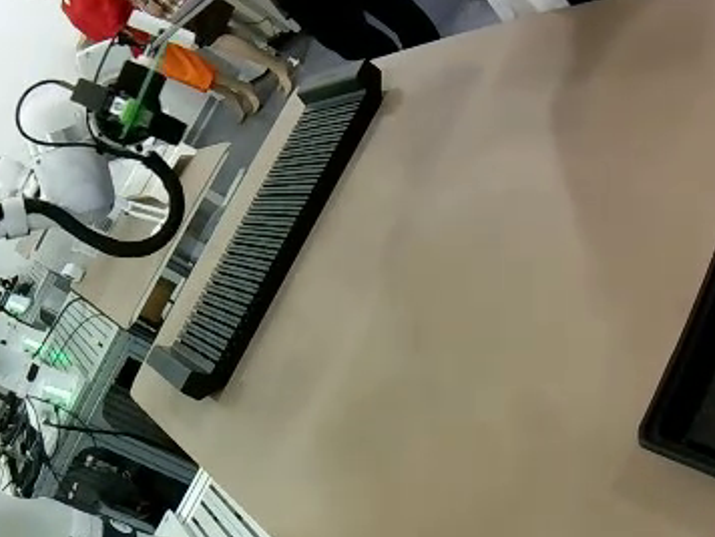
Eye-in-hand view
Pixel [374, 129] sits 35.2 in from the camera.
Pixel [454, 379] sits 21.7 in from the camera.
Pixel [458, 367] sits 21.8 in from the camera.
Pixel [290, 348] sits 30.6 in from the camera.
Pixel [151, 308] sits 75.5 in from the camera.
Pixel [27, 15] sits 178.2 in from the camera.
